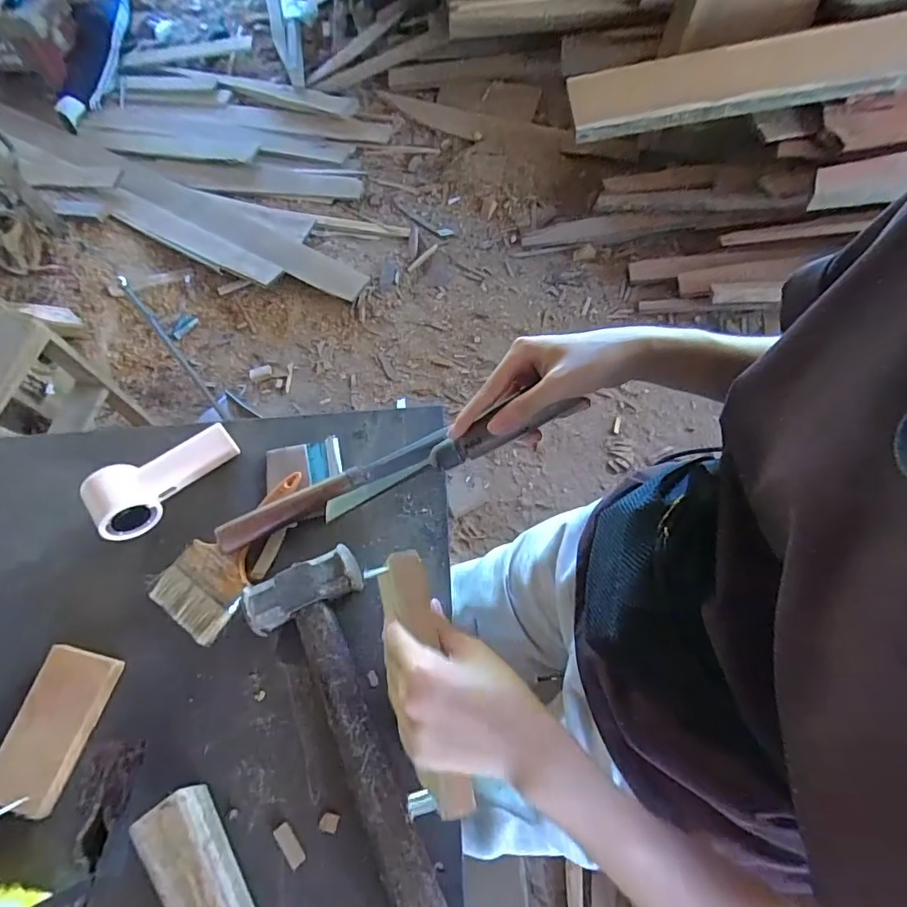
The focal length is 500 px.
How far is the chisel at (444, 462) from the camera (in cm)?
40.7
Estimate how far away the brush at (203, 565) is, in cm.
53.7
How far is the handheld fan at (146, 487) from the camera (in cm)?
55.5
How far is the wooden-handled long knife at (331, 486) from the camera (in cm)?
54.1
